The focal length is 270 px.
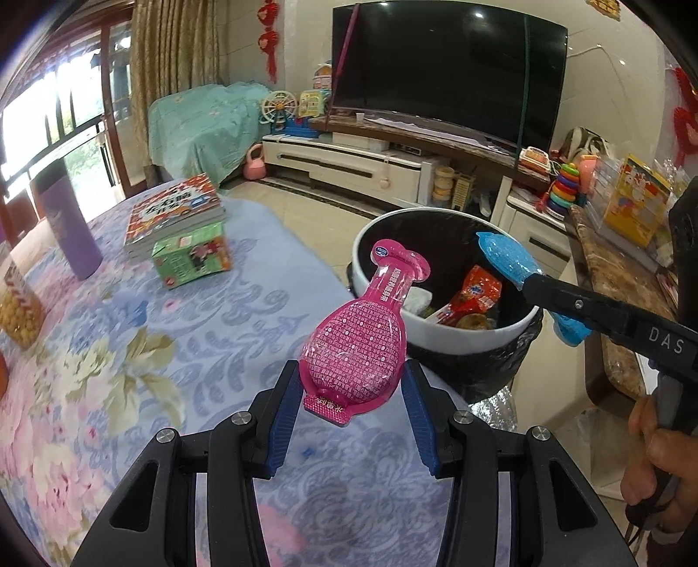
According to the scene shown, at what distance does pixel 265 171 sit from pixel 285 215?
0.576 meters

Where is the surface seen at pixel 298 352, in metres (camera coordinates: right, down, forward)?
(-0.039, 0.039, 0.194)

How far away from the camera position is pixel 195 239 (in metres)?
0.235

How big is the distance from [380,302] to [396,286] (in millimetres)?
12

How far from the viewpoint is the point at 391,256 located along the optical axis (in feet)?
0.471

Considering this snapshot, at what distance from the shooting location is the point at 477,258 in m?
0.301

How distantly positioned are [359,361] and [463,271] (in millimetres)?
255

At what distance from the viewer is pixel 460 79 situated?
2.745 ft

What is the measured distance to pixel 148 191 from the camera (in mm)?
454

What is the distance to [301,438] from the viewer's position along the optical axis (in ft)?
0.507

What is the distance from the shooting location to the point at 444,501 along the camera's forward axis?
0.123m

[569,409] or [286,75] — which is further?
[286,75]

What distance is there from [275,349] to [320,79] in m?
1.799

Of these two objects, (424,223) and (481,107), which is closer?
(424,223)

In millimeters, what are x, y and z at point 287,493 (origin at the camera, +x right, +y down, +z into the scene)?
(-38, 116, 129)

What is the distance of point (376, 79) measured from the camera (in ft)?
3.413

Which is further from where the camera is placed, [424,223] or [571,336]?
[424,223]

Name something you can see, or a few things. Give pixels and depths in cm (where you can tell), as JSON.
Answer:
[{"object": "snack jar", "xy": [17, 305]}, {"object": "blue packet", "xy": [508, 257]}, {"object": "white trash bin", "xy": [462, 336], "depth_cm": 19.0}, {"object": "purple bottle", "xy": [72, 230]}, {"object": "flowered tablecloth", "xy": [152, 349], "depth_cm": 19.1}, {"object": "green box", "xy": [191, 255], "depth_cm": 23.7}]
